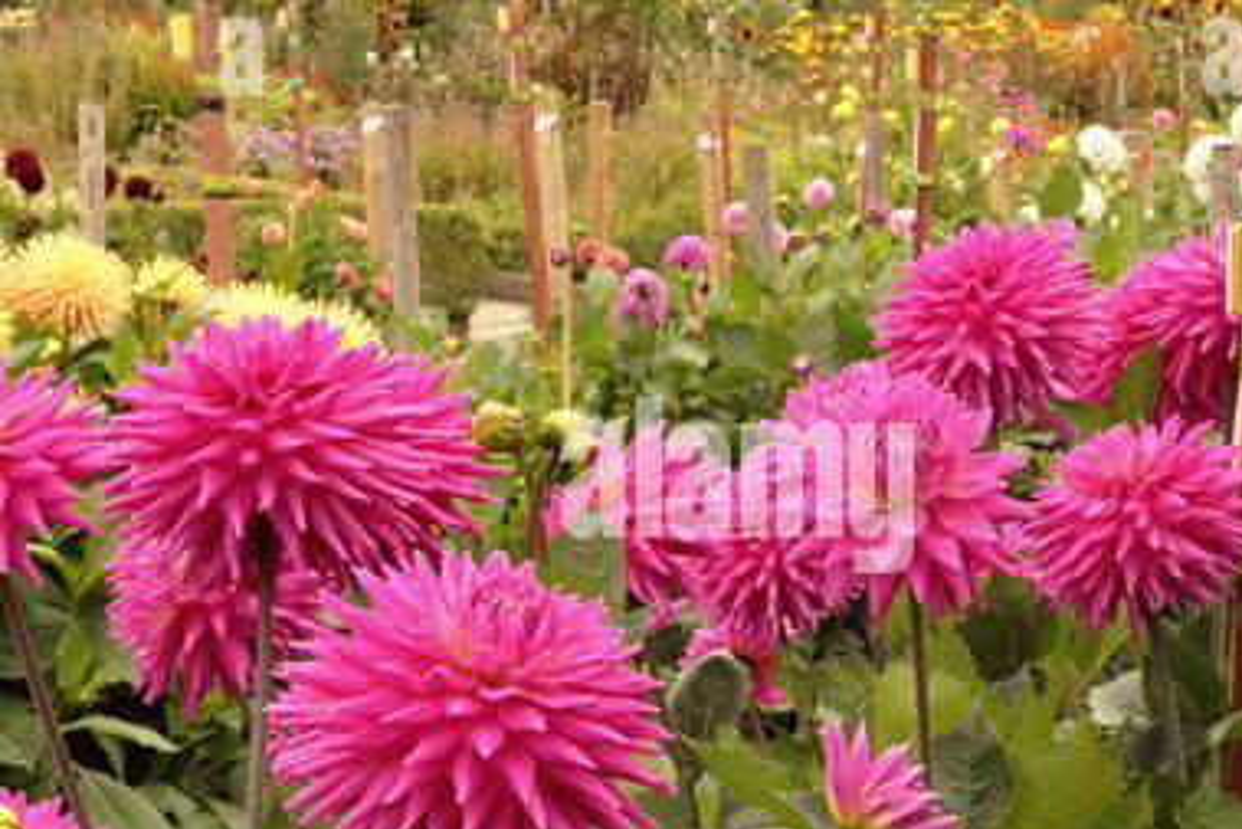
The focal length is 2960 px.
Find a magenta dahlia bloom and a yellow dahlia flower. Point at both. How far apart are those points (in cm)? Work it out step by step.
Magenta dahlia bloom: at (470, 725), depth ≈ 148.8 cm
Yellow dahlia flower: at (290, 312), depth ≈ 308.8 cm
Gap in the image plane ≈ 46.3 cm
Depth gap = 308.8 - 148.8 = 160.0 cm
Distance = √(gap in the image plane² + depth gap²) = √(46.3² + 160.0²) = 166.6 cm
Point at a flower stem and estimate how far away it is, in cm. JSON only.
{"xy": [260, 676], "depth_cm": 171.2}
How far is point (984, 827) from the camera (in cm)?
190.3
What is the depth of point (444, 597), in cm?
154.1
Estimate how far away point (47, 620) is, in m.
2.925
